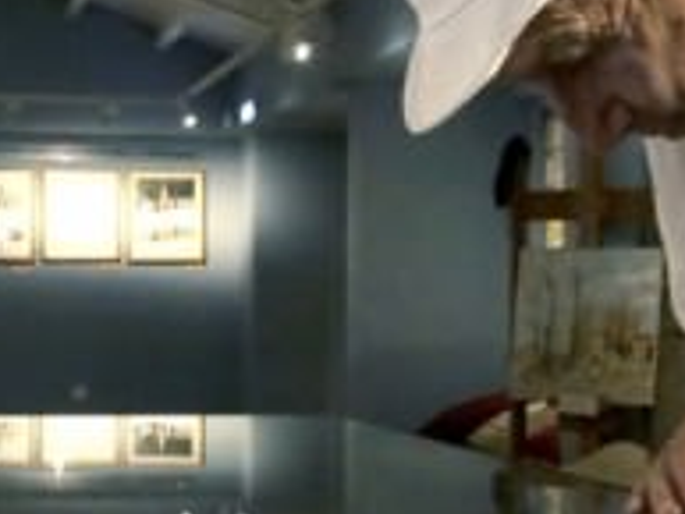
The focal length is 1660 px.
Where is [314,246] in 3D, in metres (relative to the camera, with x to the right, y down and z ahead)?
(-0.19, -0.07, 11.69)

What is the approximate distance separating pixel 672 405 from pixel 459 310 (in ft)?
13.2

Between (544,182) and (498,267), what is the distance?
0.76 metres

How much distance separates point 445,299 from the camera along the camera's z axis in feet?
29.4

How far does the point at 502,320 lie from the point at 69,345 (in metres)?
3.91

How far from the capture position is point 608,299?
5411mm

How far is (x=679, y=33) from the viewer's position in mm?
1030

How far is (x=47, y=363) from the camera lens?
11.7 metres

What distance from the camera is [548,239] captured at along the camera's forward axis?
829 cm

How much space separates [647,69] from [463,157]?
25.9ft

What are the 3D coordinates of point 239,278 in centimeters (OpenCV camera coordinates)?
(-73, 16, 1189)

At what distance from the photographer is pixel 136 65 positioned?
11.3 meters

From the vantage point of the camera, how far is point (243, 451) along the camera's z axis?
2052 mm

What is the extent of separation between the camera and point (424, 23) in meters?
1.08

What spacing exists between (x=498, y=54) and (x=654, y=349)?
14.4 feet

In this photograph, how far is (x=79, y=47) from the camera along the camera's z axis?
11.3 meters

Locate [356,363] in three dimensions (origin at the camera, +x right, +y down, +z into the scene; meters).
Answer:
(0.08, 0.57, 8.85)
